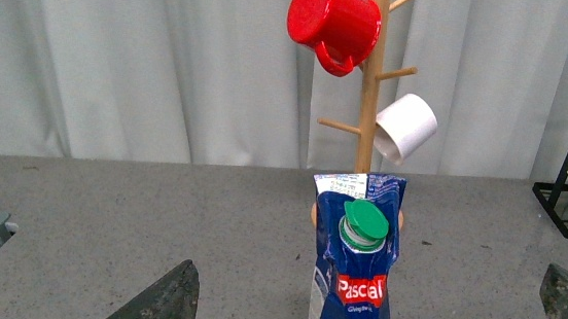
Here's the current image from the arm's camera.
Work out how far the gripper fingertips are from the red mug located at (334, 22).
about 334 millimetres
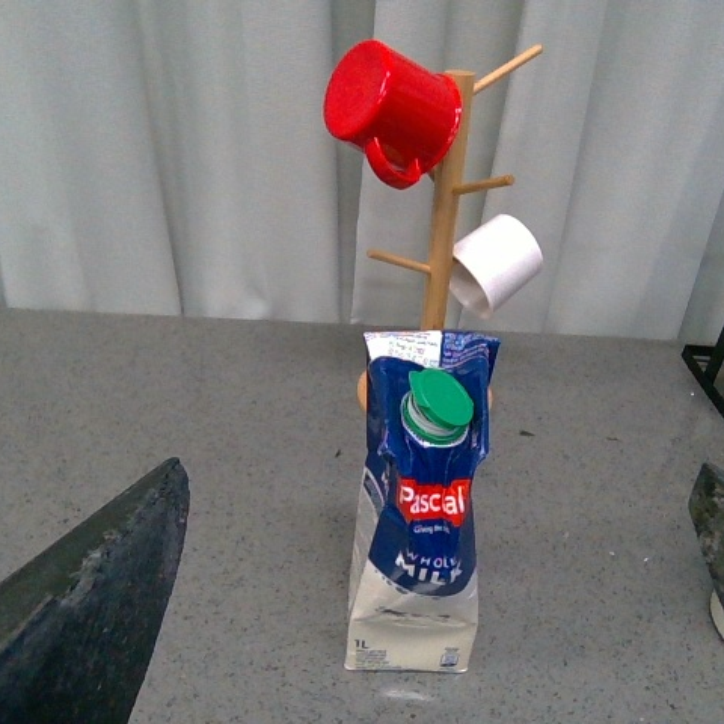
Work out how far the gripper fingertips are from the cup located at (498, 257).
about 426 millimetres
